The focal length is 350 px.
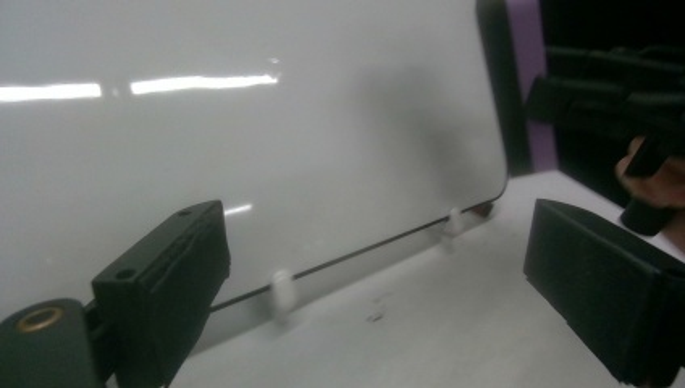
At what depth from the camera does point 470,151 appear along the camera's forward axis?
324 millimetres

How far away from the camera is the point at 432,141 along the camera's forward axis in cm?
28.8

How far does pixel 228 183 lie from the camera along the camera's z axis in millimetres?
185

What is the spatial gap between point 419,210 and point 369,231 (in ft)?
0.179

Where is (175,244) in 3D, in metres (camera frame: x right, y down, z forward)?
(-0.033, 0.010, 0.068)

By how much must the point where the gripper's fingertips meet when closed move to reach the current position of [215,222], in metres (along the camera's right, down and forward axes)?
(-0.040, -0.001, -0.029)

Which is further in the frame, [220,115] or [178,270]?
[220,115]

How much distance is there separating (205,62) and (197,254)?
0.453 ft

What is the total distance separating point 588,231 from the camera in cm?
7.5

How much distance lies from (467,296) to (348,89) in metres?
0.180

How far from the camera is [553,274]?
0.084 metres

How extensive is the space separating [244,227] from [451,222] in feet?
0.593

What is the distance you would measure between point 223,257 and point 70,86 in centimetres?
11.9

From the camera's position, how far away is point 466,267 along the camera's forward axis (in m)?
0.298

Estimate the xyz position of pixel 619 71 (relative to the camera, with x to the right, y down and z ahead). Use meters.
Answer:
(0.165, -0.073, 0.207)

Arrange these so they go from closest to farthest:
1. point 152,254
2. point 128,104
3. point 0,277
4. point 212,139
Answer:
point 152,254 → point 0,277 → point 128,104 → point 212,139

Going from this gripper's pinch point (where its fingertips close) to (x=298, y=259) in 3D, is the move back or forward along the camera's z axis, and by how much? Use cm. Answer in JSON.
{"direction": "forward", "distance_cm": 9.5}

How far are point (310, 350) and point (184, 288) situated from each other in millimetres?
154

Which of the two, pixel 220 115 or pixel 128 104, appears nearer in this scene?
pixel 128 104

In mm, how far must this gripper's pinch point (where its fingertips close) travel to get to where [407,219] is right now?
159

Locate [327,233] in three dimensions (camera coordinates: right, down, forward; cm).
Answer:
(-1.0, 2.5, 22.2)

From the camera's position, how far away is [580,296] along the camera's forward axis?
0.248 ft

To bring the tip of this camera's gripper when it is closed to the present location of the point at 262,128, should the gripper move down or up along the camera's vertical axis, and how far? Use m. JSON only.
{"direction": "up", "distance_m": 0.044}

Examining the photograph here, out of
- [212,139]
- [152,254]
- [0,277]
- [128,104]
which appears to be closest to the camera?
[152,254]

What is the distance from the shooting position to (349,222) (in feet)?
0.765

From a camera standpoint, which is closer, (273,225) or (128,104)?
(128,104)

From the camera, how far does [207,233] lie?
3.13 inches
